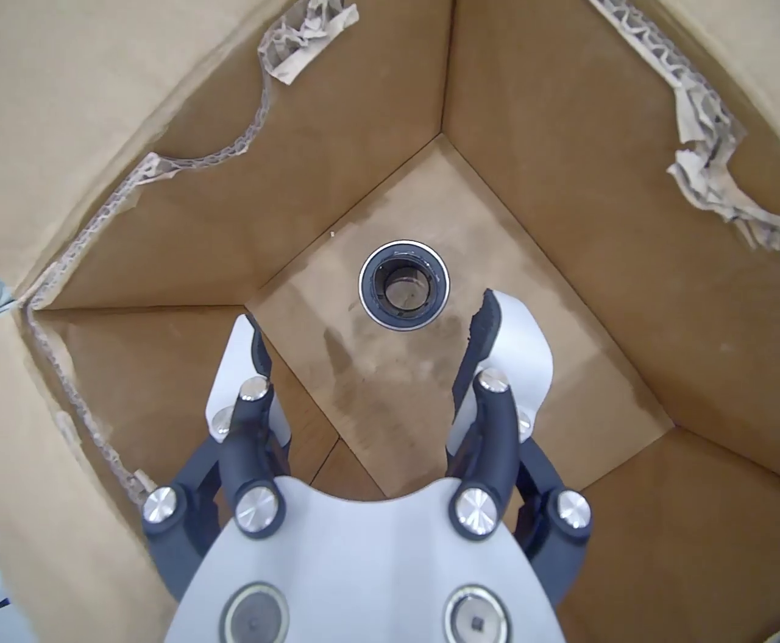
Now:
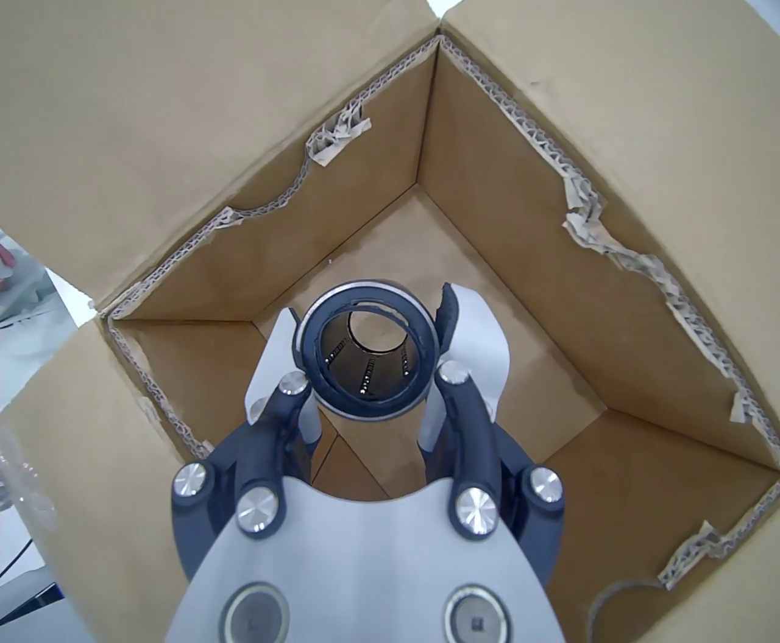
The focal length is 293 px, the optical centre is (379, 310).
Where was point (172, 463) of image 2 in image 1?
[94, 497]
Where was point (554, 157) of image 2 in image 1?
[659, 54]
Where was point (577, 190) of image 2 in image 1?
[697, 111]
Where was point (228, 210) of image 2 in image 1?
[152, 158]
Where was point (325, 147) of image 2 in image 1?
[289, 53]
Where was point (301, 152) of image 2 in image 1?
[255, 65]
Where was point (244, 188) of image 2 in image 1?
[173, 124]
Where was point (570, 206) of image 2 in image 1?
[683, 138]
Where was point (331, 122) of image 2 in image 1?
[295, 14]
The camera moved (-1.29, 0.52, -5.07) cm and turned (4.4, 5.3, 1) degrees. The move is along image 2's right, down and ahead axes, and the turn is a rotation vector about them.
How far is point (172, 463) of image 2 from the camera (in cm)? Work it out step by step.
In image 1: (94, 497)
Lens distortion: too large to triangulate
Estimated depth: about 13.2 cm
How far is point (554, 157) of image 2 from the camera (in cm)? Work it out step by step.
In image 1: (659, 54)
Lens distortion: too large to triangulate
Estimated depth: about 13.2 cm
